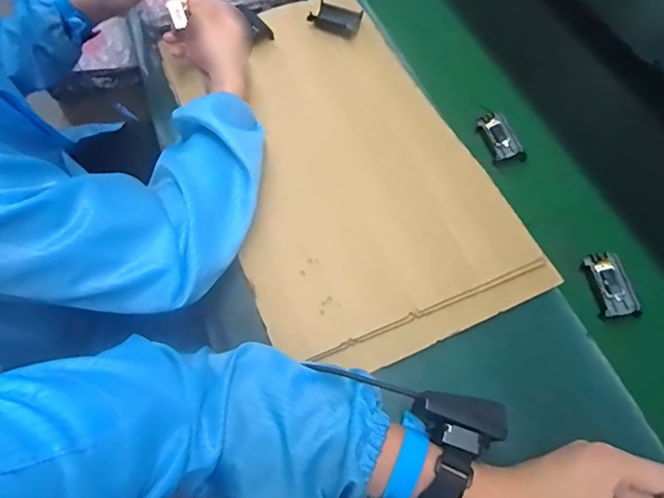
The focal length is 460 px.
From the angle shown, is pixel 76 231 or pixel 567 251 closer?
pixel 76 231

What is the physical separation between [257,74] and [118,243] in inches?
14.37

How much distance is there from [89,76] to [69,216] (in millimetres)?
720

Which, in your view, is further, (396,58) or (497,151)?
(396,58)

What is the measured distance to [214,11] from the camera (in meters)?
0.549

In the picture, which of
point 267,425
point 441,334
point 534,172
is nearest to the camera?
point 267,425

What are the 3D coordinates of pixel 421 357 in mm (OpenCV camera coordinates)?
(89, 108, 458)

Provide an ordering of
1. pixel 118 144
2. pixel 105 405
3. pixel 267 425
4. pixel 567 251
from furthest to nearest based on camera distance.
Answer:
pixel 118 144
pixel 567 251
pixel 267 425
pixel 105 405

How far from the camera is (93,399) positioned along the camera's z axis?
0.274 meters

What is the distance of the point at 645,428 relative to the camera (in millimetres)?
413

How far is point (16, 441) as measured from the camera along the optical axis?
21.4 centimetres

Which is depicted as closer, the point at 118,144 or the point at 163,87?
the point at 163,87

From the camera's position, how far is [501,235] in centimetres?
49.0

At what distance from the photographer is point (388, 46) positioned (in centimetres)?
65.4

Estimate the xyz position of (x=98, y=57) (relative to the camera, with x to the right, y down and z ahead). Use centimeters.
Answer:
(-51.9, -42.6, 102.7)

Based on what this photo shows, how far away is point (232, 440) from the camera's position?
0.355m

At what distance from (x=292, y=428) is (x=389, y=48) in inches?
20.69

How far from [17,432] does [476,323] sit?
38.6 cm

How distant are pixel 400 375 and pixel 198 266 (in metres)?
0.219

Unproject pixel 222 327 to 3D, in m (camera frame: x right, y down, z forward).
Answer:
(-0.109, 0.078, 0.458)

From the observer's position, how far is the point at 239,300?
0.472m

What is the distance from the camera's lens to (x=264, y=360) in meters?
0.387

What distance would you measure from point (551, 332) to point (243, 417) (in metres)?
0.312
